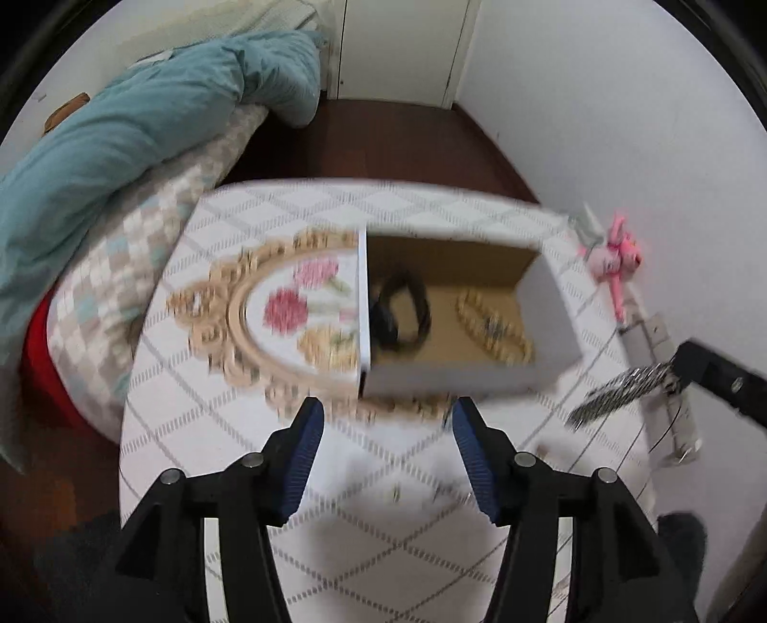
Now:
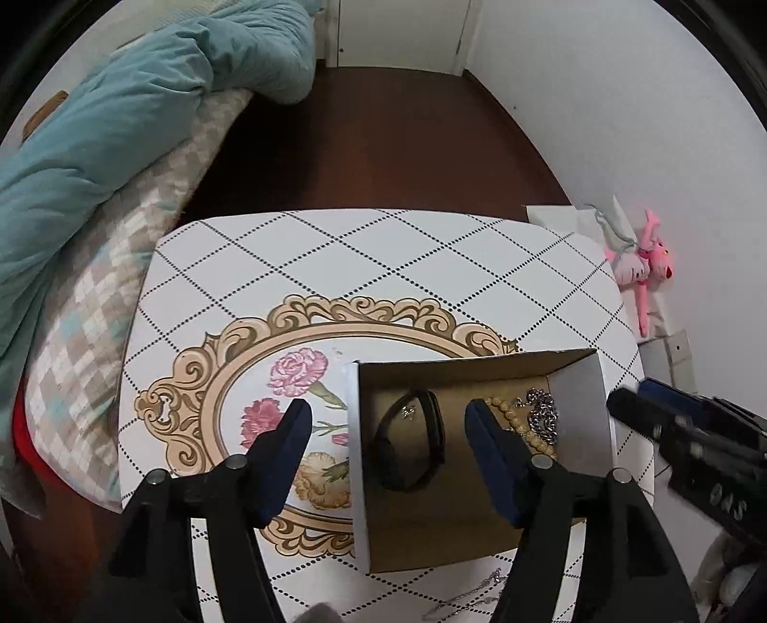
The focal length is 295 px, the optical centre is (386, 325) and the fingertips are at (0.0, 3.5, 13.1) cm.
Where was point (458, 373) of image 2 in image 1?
[441, 268]
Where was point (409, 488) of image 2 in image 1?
[404, 346]
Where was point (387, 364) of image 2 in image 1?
[388, 238]
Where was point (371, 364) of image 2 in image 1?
[377, 237]
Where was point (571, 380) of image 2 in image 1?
[535, 283]
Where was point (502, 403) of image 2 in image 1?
[478, 302]
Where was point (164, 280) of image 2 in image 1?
[203, 223]
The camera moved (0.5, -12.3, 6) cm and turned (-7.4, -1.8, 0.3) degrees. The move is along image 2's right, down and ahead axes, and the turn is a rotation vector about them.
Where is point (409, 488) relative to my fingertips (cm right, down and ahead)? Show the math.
In image 1: (404, 346)
Lens distortion: too large to triangulate
Depth by eye ≈ 18.6 cm
Right of the camera ≈ 1.6 cm
Down from the camera ≈ 11.5 cm
From the fingertips = (right, down, depth) - fingertips = (1.6, 11.5, 18.6) - (0.0, 3.5, 13.1) = (1.6, 8.0, 5.5) cm
Is that point where the fingertips would close? no
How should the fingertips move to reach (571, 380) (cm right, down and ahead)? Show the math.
In image 1: (535, 283)
Lens distortion: too large to triangulate
Depth by eye ≈ 20.1 cm
Right of the camera ≈ 14.9 cm
Down from the camera ≈ 4.4 cm
From the fingertips = (right, down, depth) - fingertips = (14.9, 4.4, 20.1) - (0.0, 3.5, 13.1) = (14.9, 0.9, 7.0) cm
Is that point where the fingertips would close? no
